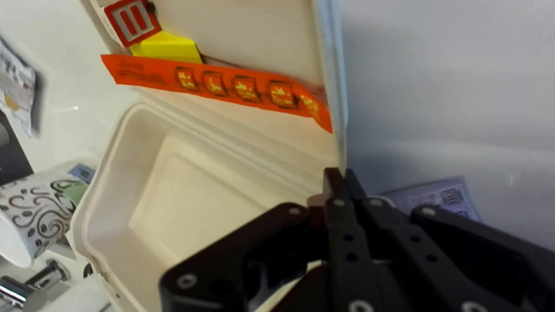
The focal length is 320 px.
Prompt: So is the spot at (260,279) further from the camera than 0.17 metres, would you say? Reply YES or NO.
Response: NO

Prompt: Find out if the red-and-white box @ (132,22) is farther than 0.29 metres from the camera
Reply YES or NO.
Response: NO

Prompt: In terms of distance from the camera, does the purple packet @ (438,196) exceed the spot at (28,222)? Reply YES or NO.
Response: NO

